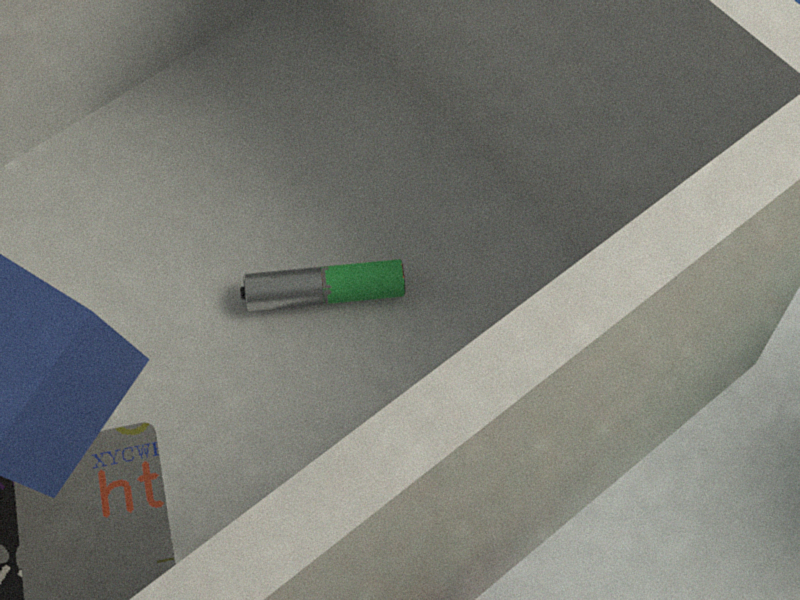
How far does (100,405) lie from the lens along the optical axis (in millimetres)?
279

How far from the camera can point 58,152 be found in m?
0.39

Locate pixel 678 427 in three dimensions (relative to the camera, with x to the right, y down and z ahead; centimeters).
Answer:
(7.5, 3.4, 34.5)

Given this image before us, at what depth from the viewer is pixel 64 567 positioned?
322 mm

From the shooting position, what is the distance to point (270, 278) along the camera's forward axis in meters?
0.35

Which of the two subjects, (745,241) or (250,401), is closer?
(745,241)

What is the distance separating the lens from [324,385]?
1.144ft

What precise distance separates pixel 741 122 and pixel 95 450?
0.18m

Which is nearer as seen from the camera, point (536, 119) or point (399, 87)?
point (536, 119)

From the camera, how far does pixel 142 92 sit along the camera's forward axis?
39.6 centimetres

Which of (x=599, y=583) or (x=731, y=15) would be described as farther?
(x=599, y=583)

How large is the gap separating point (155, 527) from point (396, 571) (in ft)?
0.33

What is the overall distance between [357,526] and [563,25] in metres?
0.15

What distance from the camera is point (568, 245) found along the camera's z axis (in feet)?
1.22

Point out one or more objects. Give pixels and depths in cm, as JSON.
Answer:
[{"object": "battery", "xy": [323, 285], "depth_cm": 35.2}]

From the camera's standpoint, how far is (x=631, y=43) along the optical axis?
11.53 inches

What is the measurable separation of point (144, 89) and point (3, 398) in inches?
6.63

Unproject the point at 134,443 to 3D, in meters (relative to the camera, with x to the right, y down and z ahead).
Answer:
(-0.070, 0.038, 0.339)
